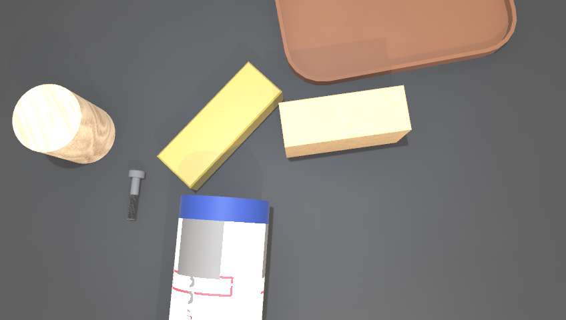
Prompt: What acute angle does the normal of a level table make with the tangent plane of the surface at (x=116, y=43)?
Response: 90°

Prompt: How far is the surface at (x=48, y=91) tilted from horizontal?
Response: 0°

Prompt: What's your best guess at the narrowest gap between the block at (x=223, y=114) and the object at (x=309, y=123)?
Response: 0.4 in

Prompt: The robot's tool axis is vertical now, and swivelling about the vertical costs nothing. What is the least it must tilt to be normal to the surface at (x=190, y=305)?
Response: 23°

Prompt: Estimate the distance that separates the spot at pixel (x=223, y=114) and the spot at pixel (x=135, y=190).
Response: 3.4 in

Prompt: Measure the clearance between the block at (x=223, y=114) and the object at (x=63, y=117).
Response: 1.7 in

